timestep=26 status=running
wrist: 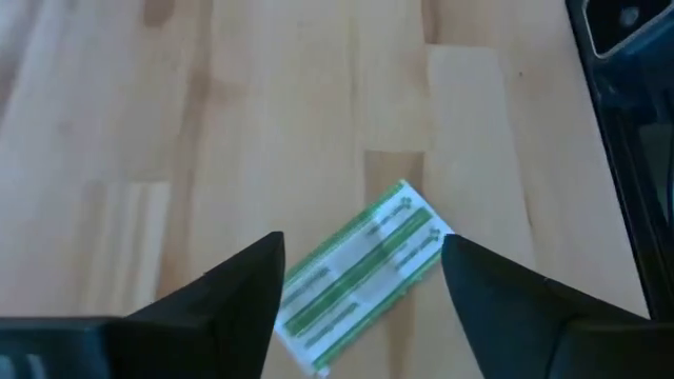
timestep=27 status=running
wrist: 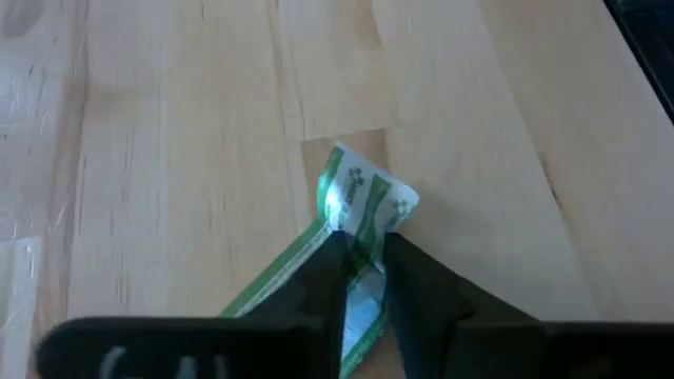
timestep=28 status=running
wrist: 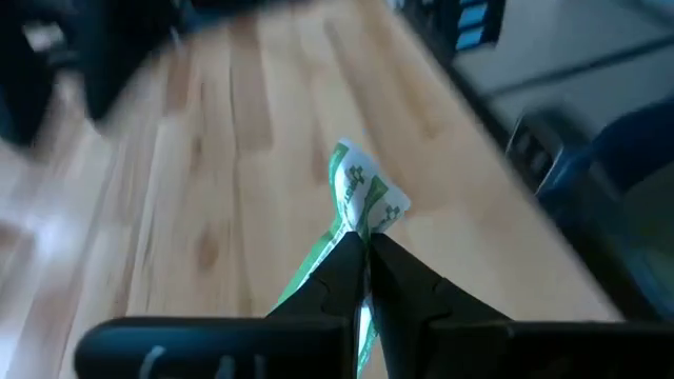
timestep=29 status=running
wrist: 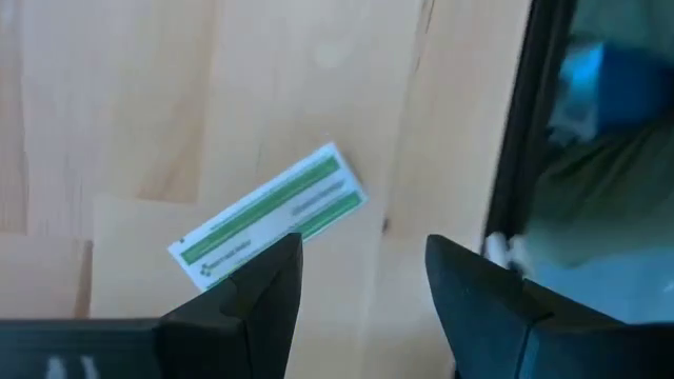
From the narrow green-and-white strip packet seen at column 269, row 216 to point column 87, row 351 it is 0.124 m.
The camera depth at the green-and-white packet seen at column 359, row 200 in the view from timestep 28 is 0.101 m.
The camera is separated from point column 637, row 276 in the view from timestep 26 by 0.163 m.
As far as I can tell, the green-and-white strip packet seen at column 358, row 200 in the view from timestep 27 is 0.101 m from the camera.
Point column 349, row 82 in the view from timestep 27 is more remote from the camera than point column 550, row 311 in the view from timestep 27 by 0.026 m.
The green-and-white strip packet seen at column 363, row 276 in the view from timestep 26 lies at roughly 0.155 m from the camera.
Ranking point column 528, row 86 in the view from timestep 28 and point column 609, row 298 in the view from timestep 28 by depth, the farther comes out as point column 528, row 86 in the view from timestep 28.
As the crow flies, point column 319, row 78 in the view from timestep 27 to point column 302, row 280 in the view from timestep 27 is 0.076 m.
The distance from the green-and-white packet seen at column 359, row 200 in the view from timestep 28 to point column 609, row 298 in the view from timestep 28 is 0.189 m.
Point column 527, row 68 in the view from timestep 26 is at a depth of 0.196 m.
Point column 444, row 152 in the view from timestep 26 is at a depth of 0.177 m.
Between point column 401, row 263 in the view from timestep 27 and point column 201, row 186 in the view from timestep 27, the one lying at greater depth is point column 201, row 186 in the view from timestep 27.
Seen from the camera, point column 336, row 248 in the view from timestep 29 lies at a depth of 0.165 m.
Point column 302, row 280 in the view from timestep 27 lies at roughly 0.072 m from the camera.
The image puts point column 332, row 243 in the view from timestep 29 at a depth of 0.164 m.
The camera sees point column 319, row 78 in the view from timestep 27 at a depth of 0.121 m.
